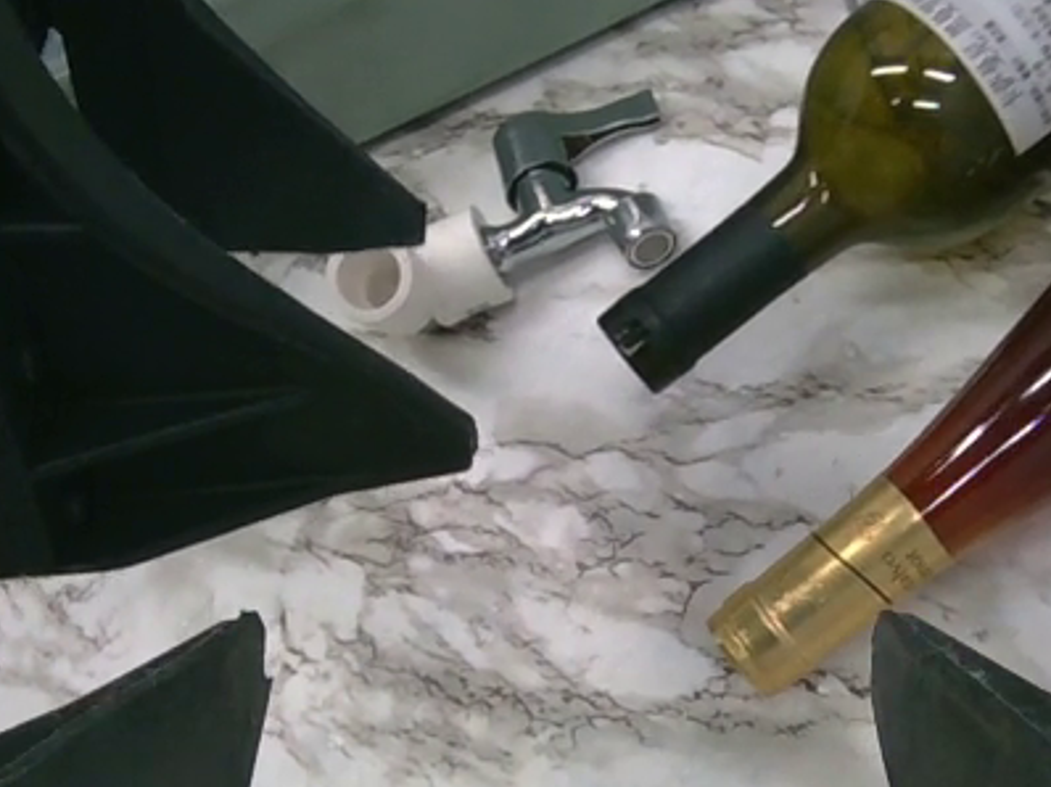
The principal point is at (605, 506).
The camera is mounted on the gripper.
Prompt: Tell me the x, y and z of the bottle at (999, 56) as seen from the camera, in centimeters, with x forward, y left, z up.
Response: (26.1, -10.0, 11.4)

